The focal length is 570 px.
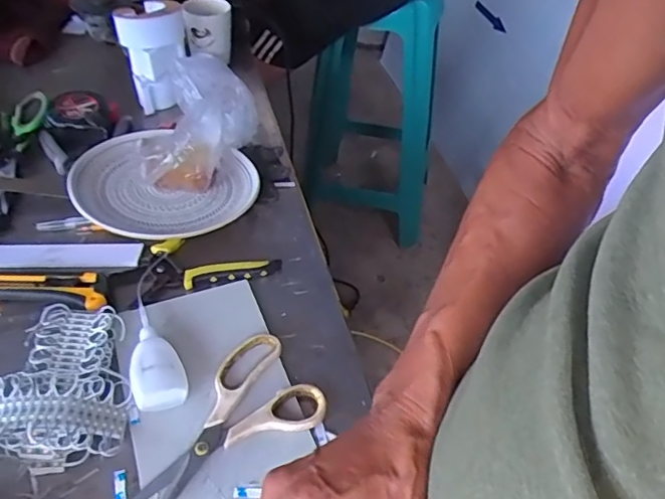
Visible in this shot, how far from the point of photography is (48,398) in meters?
0.45

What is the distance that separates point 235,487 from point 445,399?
0.697 feet

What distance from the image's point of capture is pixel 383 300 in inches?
62.64

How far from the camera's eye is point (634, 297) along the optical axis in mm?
244

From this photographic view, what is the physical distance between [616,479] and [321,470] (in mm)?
137

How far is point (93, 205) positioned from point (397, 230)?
3.857 ft

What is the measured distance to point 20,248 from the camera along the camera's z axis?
60.2cm

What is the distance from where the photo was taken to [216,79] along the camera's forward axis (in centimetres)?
72.7

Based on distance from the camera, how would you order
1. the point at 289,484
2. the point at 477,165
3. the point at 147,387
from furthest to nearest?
the point at 477,165, the point at 147,387, the point at 289,484

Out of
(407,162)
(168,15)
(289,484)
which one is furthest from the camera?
(407,162)

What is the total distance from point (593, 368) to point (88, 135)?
2.230 ft

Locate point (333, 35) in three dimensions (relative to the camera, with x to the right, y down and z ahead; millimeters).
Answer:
(1, -504, 1334)

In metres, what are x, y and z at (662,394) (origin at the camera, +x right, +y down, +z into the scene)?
(0.123, 0.054, 0.210)

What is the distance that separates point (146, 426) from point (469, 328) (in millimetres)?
294

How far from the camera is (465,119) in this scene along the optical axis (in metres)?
1.86

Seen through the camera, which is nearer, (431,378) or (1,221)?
(431,378)

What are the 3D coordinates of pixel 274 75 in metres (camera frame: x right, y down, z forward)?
(-0.136, -0.408, 1.330)

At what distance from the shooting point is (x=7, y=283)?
558 millimetres

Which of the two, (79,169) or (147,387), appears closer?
(147,387)

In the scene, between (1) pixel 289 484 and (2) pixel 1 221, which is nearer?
(1) pixel 289 484

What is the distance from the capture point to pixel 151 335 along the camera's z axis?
50.7 centimetres

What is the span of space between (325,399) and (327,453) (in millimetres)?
188

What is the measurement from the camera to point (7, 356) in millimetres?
522
